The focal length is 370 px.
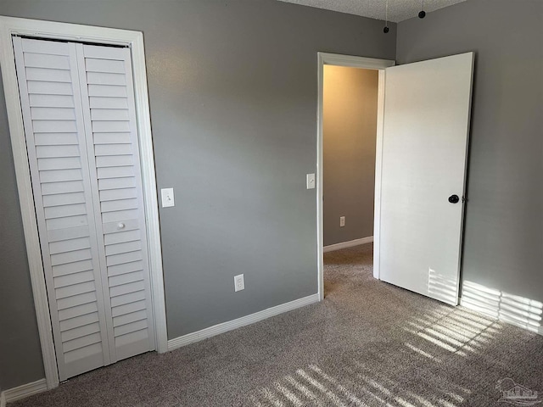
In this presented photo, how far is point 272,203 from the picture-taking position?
2.77m

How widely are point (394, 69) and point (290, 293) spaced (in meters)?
2.05

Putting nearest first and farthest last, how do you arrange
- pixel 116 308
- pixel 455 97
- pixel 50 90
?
pixel 50 90
pixel 116 308
pixel 455 97

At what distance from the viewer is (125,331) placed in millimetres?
2369

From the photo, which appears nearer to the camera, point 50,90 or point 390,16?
point 50,90

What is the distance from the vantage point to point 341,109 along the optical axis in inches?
170

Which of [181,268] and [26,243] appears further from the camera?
[181,268]

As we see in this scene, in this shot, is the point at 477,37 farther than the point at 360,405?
Yes

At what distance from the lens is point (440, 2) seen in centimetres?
272

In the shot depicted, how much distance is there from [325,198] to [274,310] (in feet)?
5.90

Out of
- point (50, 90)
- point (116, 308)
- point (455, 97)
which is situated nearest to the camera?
point (50, 90)

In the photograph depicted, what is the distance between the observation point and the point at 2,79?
183cm

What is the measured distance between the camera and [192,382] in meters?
2.17

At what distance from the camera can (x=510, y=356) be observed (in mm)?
2346

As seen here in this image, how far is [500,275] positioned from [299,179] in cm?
164

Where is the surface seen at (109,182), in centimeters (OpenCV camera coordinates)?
(-94, -12, 217)

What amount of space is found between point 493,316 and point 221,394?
2.11 m

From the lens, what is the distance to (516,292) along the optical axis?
2.68 metres

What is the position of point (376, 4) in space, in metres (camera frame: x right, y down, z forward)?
(0.76, -1.44, 2.70)

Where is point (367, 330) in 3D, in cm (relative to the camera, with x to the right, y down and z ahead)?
(69, 91, 269)

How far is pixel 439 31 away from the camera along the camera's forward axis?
2900 millimetres

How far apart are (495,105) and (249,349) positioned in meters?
2.40

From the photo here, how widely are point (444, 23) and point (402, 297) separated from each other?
222 centimetres
